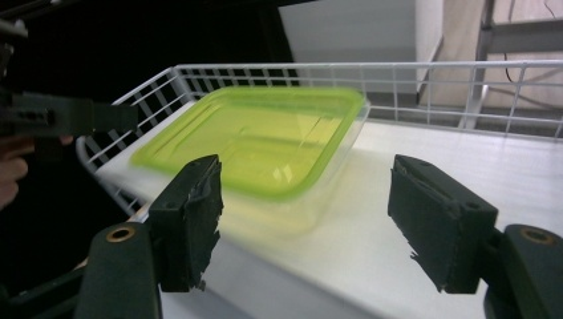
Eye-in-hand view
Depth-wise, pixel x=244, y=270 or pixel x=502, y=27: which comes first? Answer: pixel x=244, y=270
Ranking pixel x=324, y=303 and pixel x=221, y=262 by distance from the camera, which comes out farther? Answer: pixel x=221, y=262
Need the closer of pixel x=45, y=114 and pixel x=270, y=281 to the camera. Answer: pixel x=45, y=114
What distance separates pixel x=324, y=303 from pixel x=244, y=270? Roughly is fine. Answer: 12 cm
